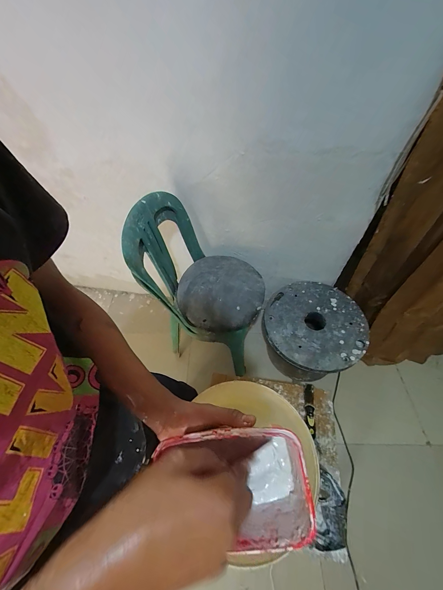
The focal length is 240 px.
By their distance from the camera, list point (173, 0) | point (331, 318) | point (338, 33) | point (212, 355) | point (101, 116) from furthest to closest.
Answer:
point (212, 355) > point (331, 318) > point (101, 116) > point (173, 0) > point (338, 33)

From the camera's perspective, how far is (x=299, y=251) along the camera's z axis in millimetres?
1226

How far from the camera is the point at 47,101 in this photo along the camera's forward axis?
2.915 feet

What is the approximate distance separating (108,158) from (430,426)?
6.517 feet

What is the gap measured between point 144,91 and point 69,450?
1.006m

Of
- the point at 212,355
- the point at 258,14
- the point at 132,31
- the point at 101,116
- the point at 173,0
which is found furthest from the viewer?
the point at 212,355

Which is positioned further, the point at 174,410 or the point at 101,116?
the point at 101,116

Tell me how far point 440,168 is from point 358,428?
120.3 cm

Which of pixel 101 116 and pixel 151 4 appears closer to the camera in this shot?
pixel 151 4

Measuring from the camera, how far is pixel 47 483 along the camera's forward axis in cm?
23.2

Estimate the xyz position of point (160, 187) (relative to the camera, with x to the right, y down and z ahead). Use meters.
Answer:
(-0.283, -0.498, 1.104)

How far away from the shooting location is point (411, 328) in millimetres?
1122

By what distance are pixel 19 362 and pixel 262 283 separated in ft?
3.059

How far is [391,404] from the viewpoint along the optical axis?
50.87 inches

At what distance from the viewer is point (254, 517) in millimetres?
265

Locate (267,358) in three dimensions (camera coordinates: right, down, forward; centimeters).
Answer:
(29.3, 41.0, 153.8)

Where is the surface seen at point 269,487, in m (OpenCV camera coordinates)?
(0.058, 0.234, 0.290)

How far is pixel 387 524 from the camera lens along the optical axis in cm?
102.3

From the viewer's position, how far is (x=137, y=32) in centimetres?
66.1

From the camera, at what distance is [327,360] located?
3.539 feet

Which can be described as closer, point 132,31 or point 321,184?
point 132,31

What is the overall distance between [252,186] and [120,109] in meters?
0.570

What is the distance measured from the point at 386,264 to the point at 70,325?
137.0 cm
